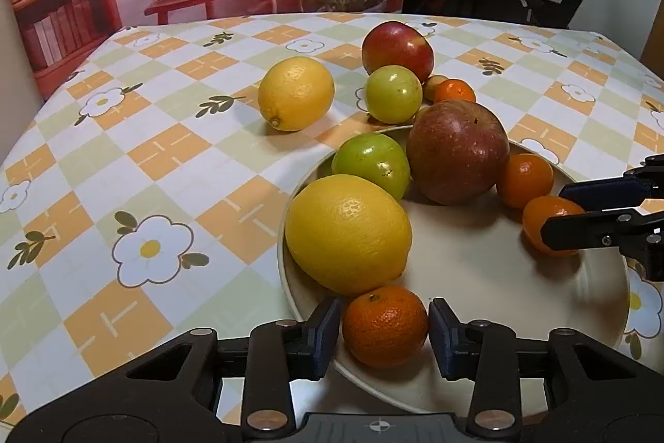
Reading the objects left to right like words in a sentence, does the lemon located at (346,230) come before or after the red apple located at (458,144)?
Before.

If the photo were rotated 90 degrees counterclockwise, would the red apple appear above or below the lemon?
Above.

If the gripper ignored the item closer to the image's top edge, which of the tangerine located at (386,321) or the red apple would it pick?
The tangerine.

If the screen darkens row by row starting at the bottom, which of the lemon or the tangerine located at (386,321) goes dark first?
The tangerine.

